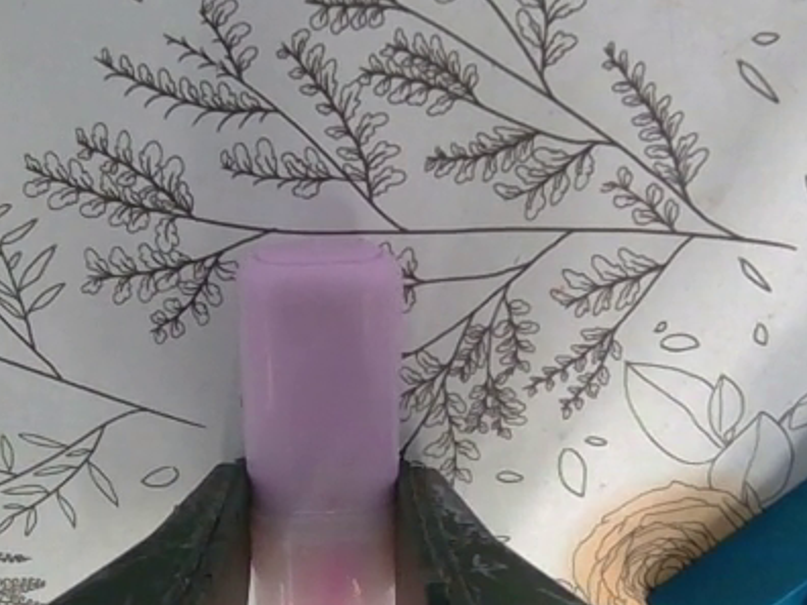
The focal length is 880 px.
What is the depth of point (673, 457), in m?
0.155
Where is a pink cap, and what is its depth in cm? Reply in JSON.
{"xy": [320, 284], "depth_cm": 12.8}
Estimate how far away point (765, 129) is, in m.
0.135
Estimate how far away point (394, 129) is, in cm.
13.2
